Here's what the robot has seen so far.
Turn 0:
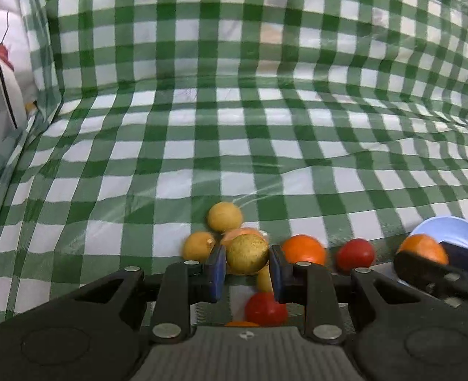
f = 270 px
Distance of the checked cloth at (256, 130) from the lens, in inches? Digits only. 12.8
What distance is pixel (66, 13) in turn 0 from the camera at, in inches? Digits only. 10.7
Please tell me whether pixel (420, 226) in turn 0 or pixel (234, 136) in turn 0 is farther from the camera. pixel (234, 136) in turn 0
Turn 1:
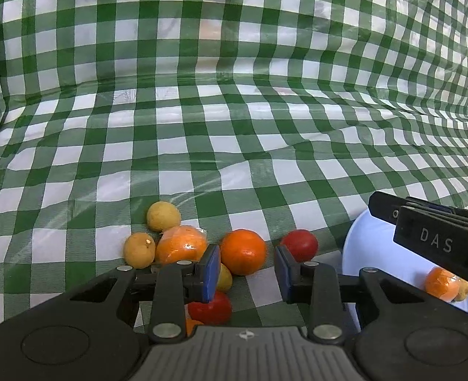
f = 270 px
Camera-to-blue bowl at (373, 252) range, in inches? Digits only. 9.4
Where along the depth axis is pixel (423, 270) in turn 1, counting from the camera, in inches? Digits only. 9.0
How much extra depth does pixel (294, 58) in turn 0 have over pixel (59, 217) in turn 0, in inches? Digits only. 6.1
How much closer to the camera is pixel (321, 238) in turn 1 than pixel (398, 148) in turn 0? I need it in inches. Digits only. 2.8
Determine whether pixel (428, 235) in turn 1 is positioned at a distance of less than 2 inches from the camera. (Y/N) N.
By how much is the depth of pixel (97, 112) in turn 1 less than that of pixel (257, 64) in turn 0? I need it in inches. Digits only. 2.3
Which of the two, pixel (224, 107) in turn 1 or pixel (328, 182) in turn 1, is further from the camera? pixel (224, 107) in turn 1
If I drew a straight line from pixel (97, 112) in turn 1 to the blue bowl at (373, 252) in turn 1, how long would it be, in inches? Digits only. 14.4
